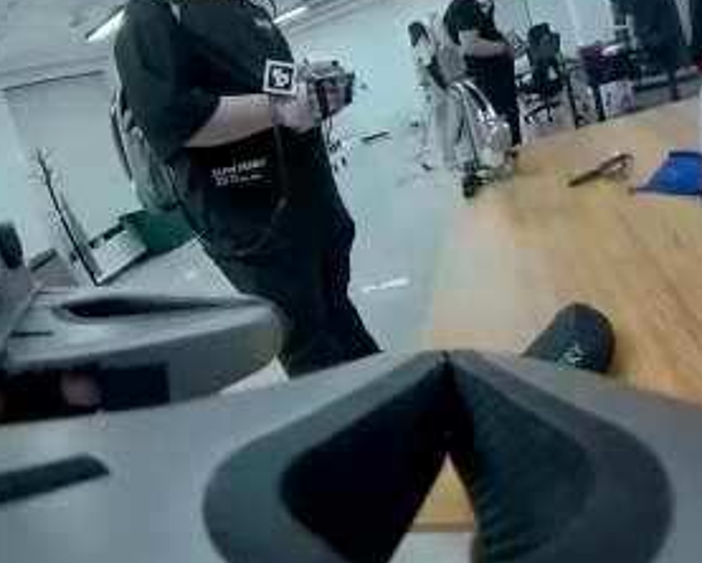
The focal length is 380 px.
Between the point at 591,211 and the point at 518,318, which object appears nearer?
the point at 518,318

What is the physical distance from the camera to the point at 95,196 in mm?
4658

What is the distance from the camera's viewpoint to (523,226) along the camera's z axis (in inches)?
24.35

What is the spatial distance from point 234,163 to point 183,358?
811mm

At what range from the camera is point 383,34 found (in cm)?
419.6

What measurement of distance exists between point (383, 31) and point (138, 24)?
14.680 ft

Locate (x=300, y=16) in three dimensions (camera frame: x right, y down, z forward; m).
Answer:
(-0.851, -3.467, 4.391)

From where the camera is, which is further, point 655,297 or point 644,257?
point 644,257

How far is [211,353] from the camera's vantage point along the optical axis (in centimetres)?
13.1

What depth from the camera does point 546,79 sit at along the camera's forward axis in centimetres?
322.2

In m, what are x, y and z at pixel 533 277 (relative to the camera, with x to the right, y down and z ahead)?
(0.247, 0.004, 0.494)

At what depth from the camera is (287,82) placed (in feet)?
2.38

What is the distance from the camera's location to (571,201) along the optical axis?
0.61 metres

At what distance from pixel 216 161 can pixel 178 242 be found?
4381 mm

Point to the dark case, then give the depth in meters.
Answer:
(568,341), 0.308 meters

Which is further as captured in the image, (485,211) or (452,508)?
(485,211)

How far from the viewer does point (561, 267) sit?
0.48 metres

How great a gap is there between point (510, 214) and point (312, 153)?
1.784 feet
